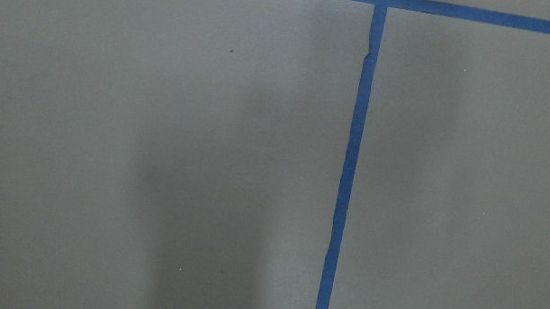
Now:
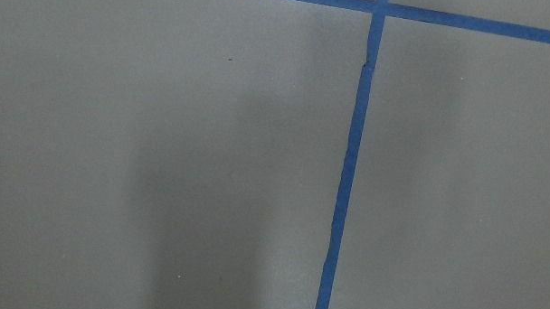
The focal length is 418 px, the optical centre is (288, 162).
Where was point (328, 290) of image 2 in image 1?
[330, 283]
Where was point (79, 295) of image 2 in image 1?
[80, 288]
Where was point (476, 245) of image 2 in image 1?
[478, 238]
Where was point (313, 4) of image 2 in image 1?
out of view
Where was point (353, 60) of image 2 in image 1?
[355, 52]
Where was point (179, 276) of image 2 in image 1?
[180, 269]
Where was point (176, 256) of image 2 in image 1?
[178, 248]
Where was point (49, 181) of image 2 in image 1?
[50, 173]
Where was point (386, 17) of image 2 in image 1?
[389, 8]
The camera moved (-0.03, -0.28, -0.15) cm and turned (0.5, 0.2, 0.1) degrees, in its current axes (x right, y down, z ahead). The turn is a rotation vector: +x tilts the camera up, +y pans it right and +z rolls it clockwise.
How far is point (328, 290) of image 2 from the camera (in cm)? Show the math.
Match in image 1: (330, 283)
Lens distortion: small
Corrected for the turn = (330, 283) rotated by (-0.5, -0.2, -0.1) degrees = (329, 287)
Disparity in y = 287 − 290 = -3 px, too small to triangulate
Depth ≈ 33.6 cm
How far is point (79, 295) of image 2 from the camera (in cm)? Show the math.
Match in image 1: (80, 288)
Lens distortion: small
Corrected for the turn = (80, 288) rotated by (-0.5, -0.2, -0.1) degrees = (78, 293)
Disparity in y = 293 − 295 = -2 px, too small to triangulate
Depth ≈ 34.6 cm
